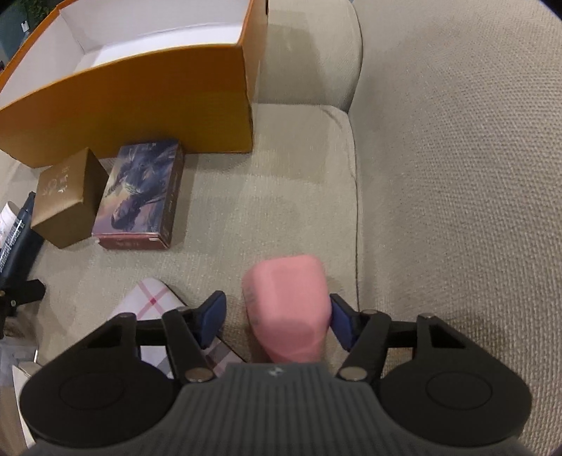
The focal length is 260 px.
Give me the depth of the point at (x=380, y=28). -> 0.217 m
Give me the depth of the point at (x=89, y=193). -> 0.143 m
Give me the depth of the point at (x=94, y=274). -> 0.153 m
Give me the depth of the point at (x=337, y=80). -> 0.264 m
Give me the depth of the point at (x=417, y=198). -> 0.149 m
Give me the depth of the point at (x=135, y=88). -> 0.118 m
